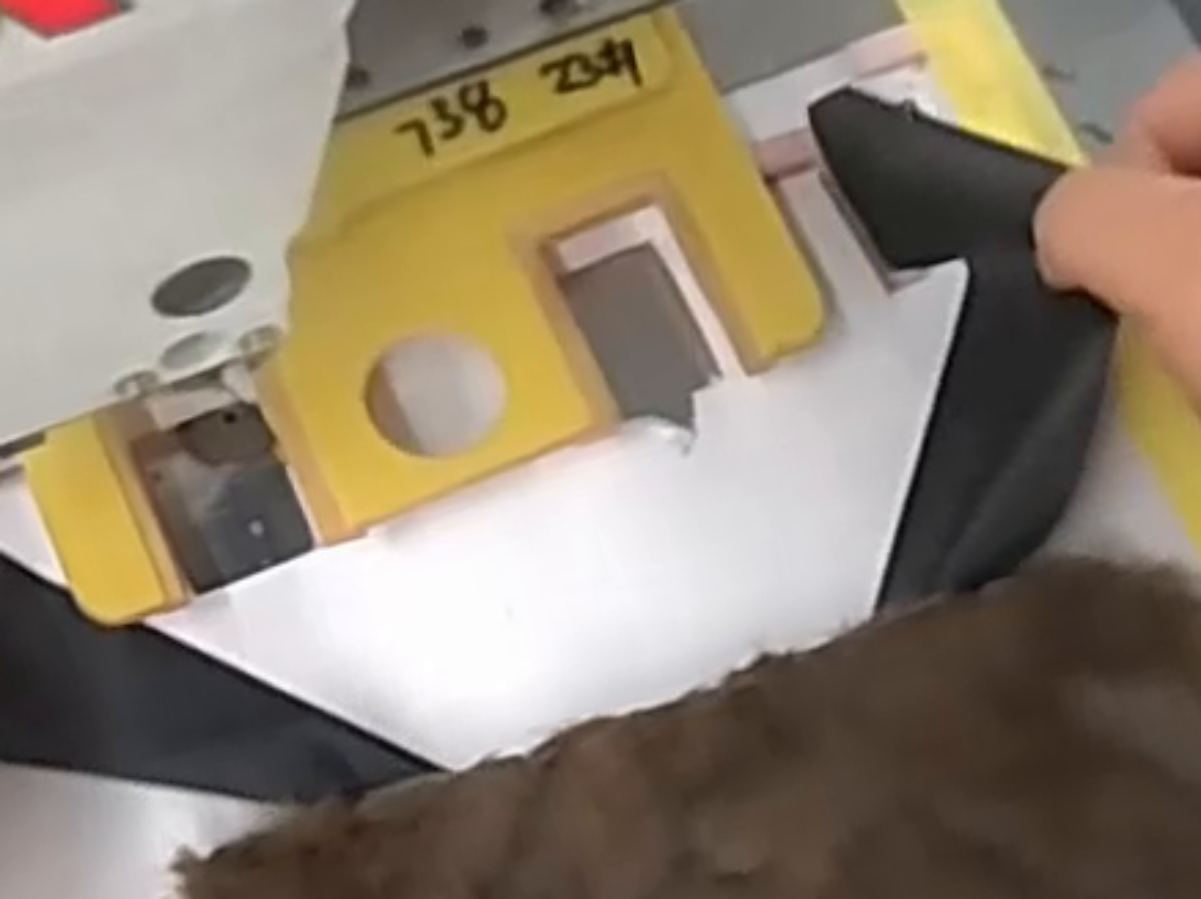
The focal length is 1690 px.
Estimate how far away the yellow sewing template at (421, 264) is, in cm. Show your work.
Edges: (27, 486), (765, 178)
True size ≈ 18.5 cm
Apparent size = √((765 - 27)² + (486 - 178)²) = 800 px
Depth = focal length × true size / apparent size = 1690 × 18.5 / 800 = 39.1 cm
